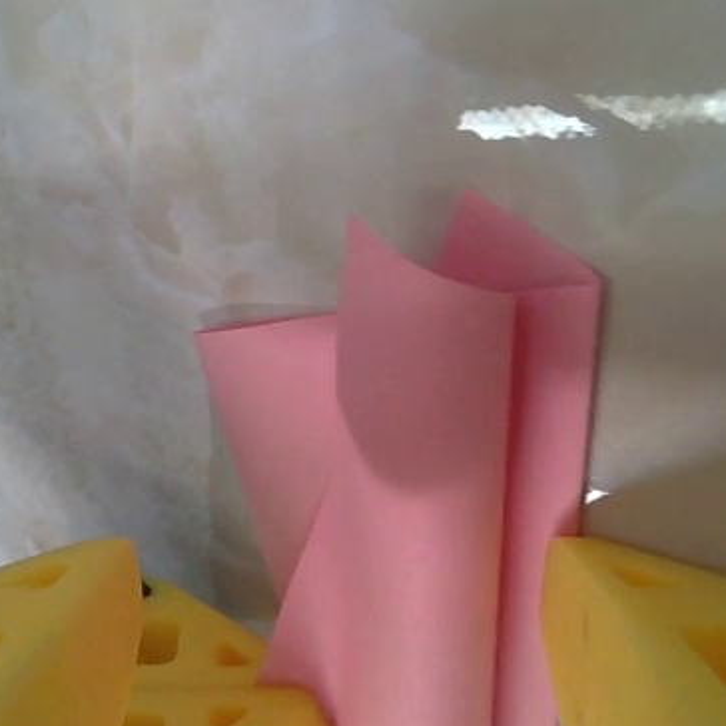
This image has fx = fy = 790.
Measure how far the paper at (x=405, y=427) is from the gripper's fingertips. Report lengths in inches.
0.8
